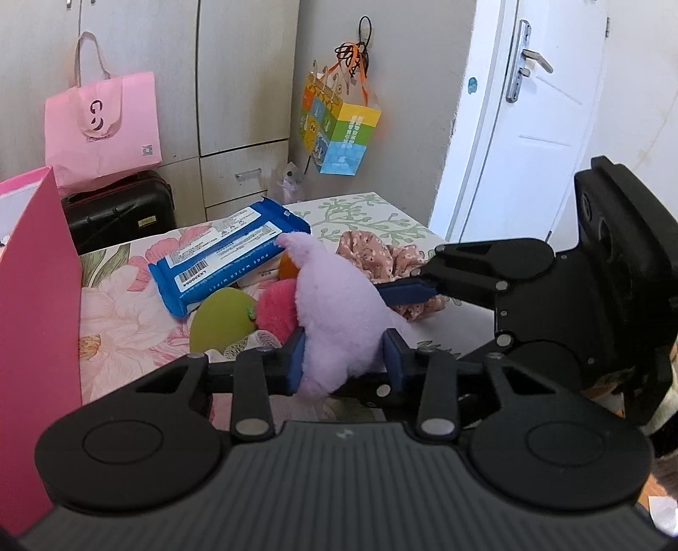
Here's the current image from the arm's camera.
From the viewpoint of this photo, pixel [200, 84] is 29.9 inches away.
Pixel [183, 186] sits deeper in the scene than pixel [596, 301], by 31.0 inches.
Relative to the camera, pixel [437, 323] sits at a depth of 9.7 inches.
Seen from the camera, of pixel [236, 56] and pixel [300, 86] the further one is pixel [300, 86].
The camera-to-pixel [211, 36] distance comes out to 27.0 inches.
